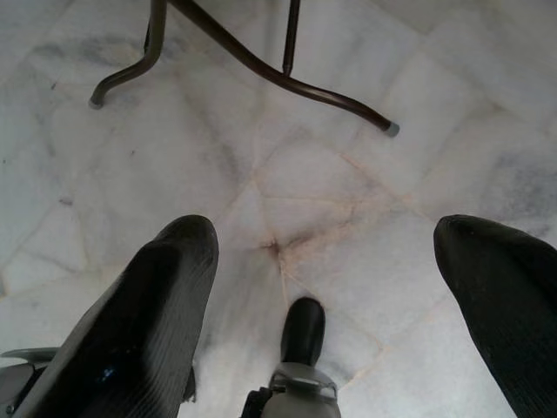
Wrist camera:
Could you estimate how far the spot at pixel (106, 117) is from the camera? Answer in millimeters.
approximately 805 millimetres

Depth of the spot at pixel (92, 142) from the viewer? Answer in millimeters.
approximately 794 millimetres

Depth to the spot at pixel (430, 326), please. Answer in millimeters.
approximately 614 millimetres

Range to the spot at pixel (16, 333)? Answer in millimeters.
approximately 728 millimetres

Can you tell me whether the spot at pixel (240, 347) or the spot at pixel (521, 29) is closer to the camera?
the spot at pixel (240, 347)

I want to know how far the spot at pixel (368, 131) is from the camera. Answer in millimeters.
approximately 688 millimetres

